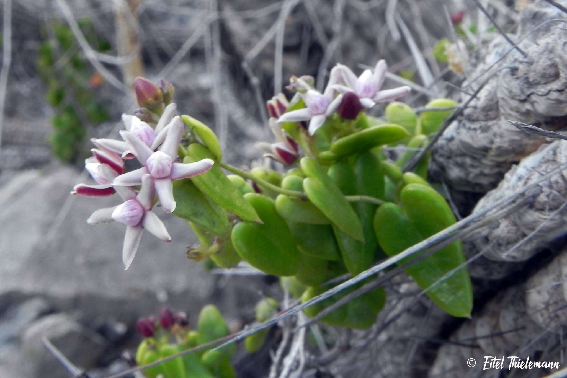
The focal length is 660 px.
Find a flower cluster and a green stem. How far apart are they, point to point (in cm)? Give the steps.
Flower cluster: pixel (144, 176), depth ≈ 9.2 cm
Green stem: pixel (261, 182), depth ≈ 10.6 cm
Gap across the image ≈ 1.6 cm
Depth gap = 10.6 - 9.2 = 1.4 cm
Total distance = √(gap across the image² + depth gap²) = √(1.6² + 1.4²) = 2.1 cm
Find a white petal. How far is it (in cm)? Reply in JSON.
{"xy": [131, 244], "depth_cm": 9.3}
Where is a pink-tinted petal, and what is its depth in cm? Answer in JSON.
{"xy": [190, 169], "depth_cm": 9.1}
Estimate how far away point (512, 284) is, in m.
0.12
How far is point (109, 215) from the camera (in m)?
0.10
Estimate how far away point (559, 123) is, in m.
0.10
